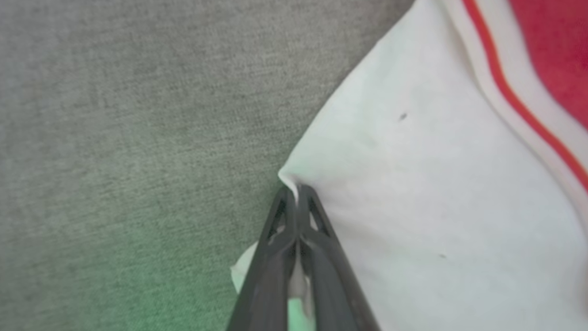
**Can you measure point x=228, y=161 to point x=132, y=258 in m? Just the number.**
0.044

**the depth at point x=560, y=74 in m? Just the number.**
0.091

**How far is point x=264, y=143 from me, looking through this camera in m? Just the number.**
0.095

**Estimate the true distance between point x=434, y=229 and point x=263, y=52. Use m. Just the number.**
0.084

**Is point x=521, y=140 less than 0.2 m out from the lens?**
yes

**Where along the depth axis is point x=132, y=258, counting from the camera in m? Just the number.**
0.093

